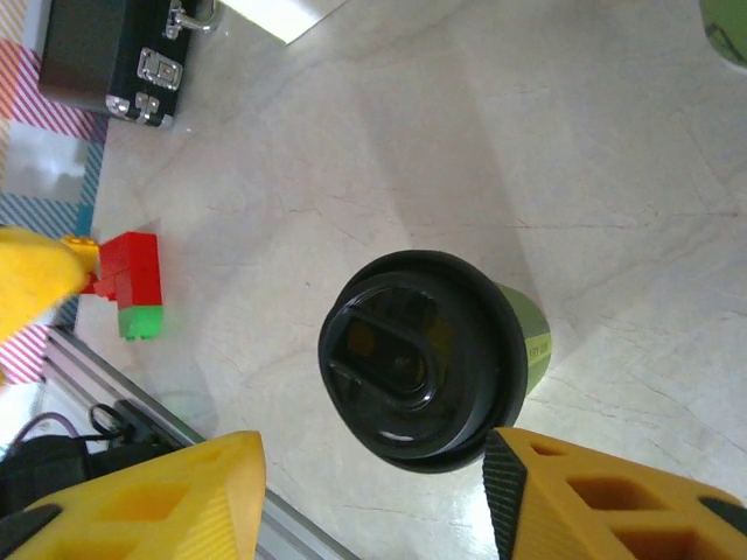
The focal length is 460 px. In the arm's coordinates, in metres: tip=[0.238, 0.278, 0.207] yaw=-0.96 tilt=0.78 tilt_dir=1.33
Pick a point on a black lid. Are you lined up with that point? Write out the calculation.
Black lid: at (416, 361)
Where the gripper would land if lowered vertically: (502, 399)
Error right in the image ≈ -0.030 m
Error up in the image ≈ 0.013 m
Image right, in the arm's axes = (cos(yaw), sin(yaw)) = (cos(-0.96), sin(-0.96)) = (0.574, -0.819)
Image up, in the arm's axes = (-sin(yaw), cos(yaw)) = (0.819, 0.574)
Move = error right × image right + error up × image up = -0.030 × (0.574, -0.819) + 0.013 × (0.819, 0.574) = (-0.007, 0.032) m
Goal = tip + move = (0.238, 0.278) + (-0.007, 0.032) = (0.231, 0.310) m
Length of the move = √((-0.007)² + 0.032²) = 0.033 m
Lined up (within 0.02 m)? 0.033 ≥ 0.02, so no
